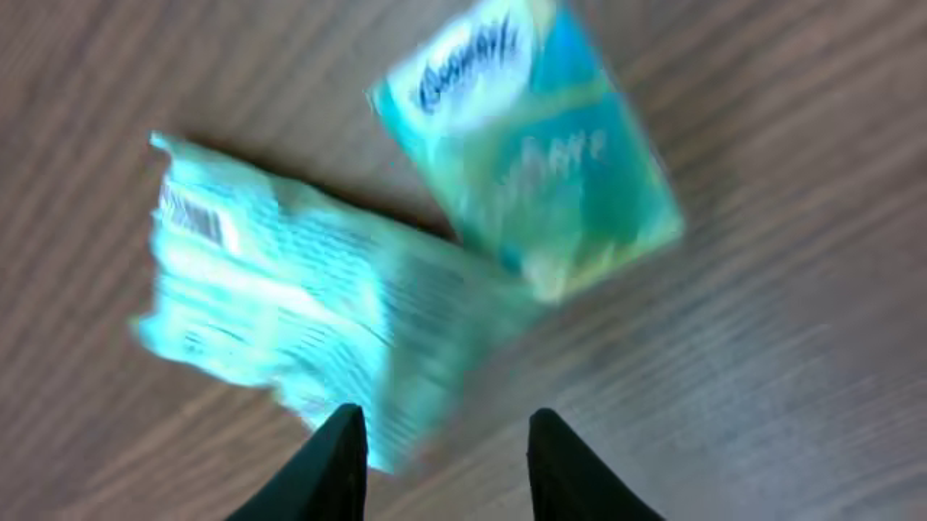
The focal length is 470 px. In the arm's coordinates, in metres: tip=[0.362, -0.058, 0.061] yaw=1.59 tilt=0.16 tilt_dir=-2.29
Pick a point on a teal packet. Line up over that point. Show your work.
Teal packet: pixel (290, 326)
Going straight down, the gripper lands at: (483, 302)
Offset right in the image ≈ -0.069 m
Offset up in the image ≈ -0.014 m
Image right, in the arm's axes = (cos(yaw), sin(yaw)) = (cos(1.59), sin(1.59)) = (-0.019, 1.000)
Image up, in the arm's axes = (-sin(yaw), cos(yaw)) = (-1.000, -0.019)
Move = offset right × image right + offset up × image up = -0.069 × (-0.019, 1.000) + (-0.014) × (-1.000, -0.019) = (0.015, -0.069) m
Target = tip + move = (0.362, -0.058) + (0.015, -0.069) = (0.377, -0.127) m
Length of the move = √(0.015² + (-0.069)²) = 0.071 m
Already lined up (within 0.02 m)? 0.071 ≥ 0.02, so no
